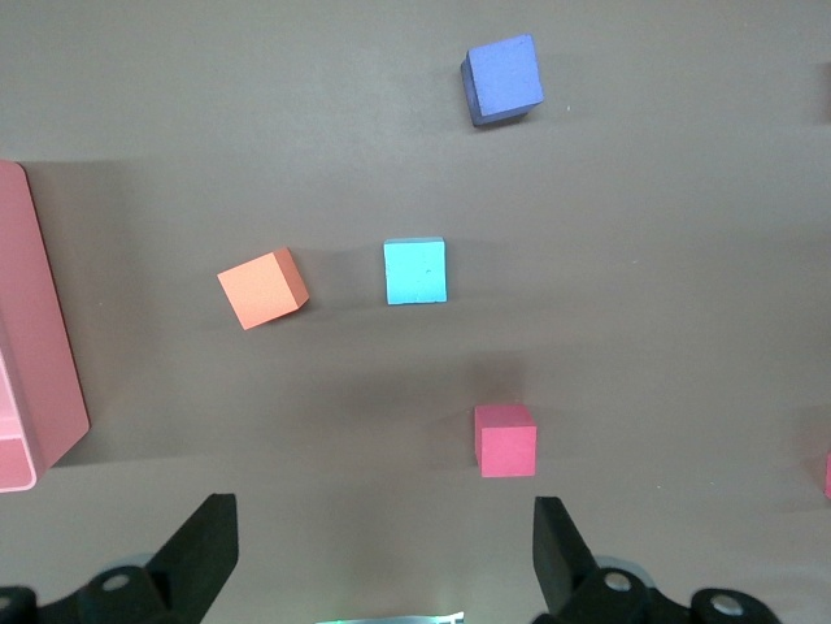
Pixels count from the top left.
The orange cube: left or right of the hand? Answer: Left.
Would moving the gripper 500 mm in its pointing direction leave it still before the orange cube? Answer: Nope.
